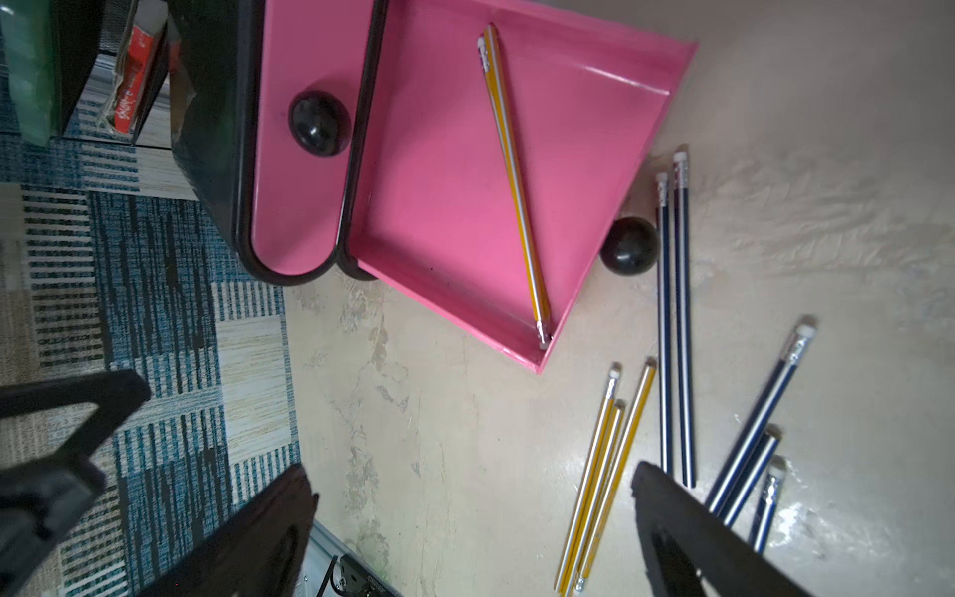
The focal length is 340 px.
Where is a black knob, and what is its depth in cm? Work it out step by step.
Pixel: (320, 123)
Edges: (289, 123), (350, 123)
Apparent size = 350 - 289 = 61 px
Physical size ≈ 3.1 cm
Distance from the camera = focal length * physical size / apparent size = 340 * 3.1 / 61 = 17.3 cm
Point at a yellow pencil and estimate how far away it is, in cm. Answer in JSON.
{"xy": [489, 42], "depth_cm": 20.9}
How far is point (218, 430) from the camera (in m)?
0.63
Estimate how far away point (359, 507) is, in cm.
51.8
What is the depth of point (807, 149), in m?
0.17
